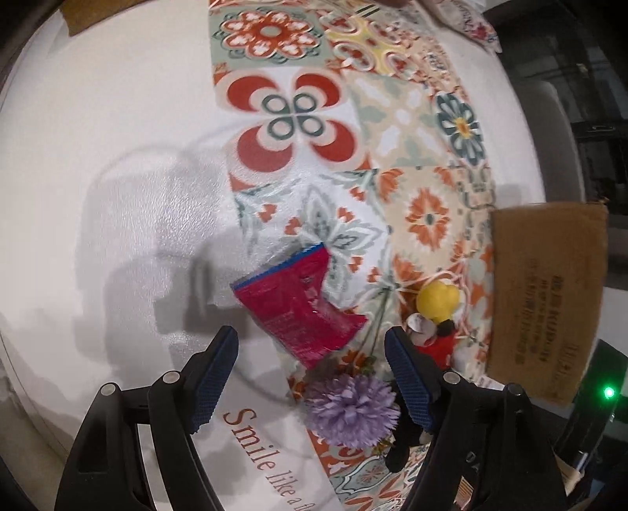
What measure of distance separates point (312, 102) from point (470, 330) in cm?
27.6

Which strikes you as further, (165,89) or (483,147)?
(483,147)

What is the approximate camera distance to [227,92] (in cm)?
12.3

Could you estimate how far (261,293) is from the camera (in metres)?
0.129

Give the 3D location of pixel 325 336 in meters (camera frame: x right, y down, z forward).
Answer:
(0.008, 0.039, 0.133)

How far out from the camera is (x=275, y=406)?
0.514ft

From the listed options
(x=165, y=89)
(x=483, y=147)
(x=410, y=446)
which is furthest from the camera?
(x=483, y=147)

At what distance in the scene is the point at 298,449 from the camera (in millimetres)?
168

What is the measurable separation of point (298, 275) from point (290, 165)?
0.071m

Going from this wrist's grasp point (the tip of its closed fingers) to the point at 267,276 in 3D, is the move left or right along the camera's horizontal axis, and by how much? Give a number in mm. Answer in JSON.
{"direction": "left", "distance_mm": 24}

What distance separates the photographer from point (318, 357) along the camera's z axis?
14.0 centimetres

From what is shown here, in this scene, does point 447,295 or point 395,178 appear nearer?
point 447,295

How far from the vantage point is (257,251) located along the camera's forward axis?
0.468 feet

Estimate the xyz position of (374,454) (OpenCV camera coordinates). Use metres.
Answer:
(0.070, 0.207, 0.201)

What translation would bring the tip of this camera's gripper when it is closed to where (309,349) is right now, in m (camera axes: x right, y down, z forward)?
(-0.001, 0.013, 0.005)

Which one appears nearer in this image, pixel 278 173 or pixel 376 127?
pixel 278 173

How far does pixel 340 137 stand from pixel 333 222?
6.3cm

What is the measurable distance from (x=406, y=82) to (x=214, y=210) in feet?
0.693

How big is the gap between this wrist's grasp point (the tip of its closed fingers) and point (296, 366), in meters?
0.045

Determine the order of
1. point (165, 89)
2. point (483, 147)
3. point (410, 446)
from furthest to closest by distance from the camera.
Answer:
point (483, 147)
point (410, 446)
point (165, 89)

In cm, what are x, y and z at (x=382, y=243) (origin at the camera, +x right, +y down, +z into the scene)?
(5.2, -1.7, 17.1)

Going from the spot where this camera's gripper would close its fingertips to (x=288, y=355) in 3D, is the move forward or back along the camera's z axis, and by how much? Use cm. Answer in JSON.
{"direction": "forward", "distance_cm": 2.5}

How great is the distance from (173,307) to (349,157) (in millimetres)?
153

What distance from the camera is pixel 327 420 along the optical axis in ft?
0.426

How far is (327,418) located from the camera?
130mm

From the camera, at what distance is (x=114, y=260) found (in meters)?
0.112

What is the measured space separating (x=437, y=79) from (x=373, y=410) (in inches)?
12.69
